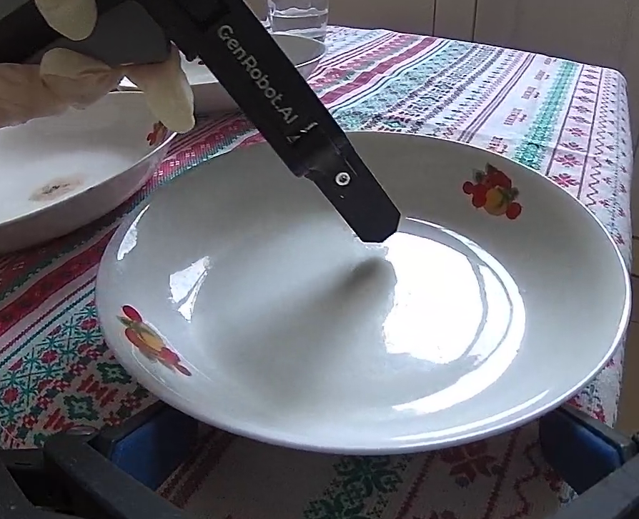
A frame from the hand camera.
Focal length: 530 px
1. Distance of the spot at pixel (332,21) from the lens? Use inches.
43.9
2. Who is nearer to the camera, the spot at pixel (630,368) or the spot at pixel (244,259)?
spot at pixel (244,259)
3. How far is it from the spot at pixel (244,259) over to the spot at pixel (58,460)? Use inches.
4.9
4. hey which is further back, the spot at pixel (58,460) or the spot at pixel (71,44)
spot at pixel (71,44)
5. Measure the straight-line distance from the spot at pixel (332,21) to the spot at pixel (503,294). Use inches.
42.8
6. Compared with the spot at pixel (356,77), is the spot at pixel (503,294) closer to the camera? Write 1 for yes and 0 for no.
1
